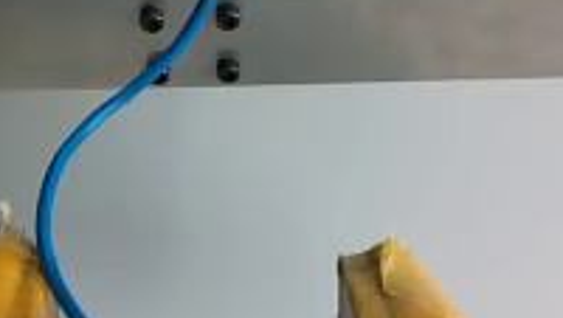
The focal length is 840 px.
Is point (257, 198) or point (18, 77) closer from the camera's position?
point (18, 77)

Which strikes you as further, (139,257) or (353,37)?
(139,257)

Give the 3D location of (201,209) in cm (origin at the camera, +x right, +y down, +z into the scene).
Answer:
(-6.3, 4.0, 66.2)

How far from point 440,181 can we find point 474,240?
0.193 ft

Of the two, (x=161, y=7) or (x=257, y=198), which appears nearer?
(x=161, y=7)

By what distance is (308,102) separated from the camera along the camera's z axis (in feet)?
2.344

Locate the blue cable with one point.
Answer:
[63,150]

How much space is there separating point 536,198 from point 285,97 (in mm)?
243

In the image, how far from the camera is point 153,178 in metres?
0.665

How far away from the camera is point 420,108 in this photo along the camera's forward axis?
765 mm

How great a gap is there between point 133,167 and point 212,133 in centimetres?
7.1

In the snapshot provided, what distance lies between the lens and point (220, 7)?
1.080 ft

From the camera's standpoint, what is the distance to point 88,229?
64.3 cm

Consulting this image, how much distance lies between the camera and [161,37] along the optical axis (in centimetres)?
34.0

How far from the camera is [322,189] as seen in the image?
0.685 m

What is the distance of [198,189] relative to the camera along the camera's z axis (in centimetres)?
66.7

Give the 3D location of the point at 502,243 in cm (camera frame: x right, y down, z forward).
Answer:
(18.9, 7.3, 76.2)
